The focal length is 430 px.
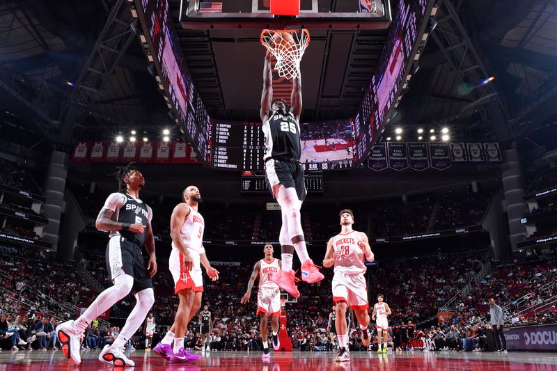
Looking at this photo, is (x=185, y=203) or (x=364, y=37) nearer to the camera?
(x=185, y=203)

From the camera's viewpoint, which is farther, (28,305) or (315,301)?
(315,301)

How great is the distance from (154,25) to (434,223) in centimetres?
2660

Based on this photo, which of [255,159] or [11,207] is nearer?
[255,159]

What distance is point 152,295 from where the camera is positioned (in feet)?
16.3

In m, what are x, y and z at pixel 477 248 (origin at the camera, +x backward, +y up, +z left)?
(-31.38, -4.64, -14.59)

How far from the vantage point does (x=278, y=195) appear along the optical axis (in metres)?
5.16

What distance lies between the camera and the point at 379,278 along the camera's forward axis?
31188 millimetres

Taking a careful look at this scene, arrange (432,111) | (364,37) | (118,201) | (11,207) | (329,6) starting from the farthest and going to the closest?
(432,111) → (11,207) → (364,37) → (329,6) → (118,201)

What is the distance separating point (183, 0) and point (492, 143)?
2500 cm

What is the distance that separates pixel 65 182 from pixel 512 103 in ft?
100

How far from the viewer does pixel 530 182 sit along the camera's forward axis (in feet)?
93.8

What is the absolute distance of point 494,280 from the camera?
82.5 feet

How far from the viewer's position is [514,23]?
22062 millimetres

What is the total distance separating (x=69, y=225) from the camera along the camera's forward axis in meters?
29.5

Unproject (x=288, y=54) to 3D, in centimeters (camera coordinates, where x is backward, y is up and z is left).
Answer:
(-642, 196, -15)

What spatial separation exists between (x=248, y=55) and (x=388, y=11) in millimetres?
9252

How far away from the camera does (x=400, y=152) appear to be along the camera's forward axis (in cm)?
2612

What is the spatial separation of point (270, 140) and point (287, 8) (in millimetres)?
2453

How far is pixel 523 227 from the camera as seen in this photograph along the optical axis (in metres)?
26.6

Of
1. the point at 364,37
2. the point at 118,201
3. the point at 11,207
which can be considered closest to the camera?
the point at 118,201

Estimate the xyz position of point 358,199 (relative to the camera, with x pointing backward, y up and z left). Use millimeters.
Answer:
(-34875, -1132, -6483)

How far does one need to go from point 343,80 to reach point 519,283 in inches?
618
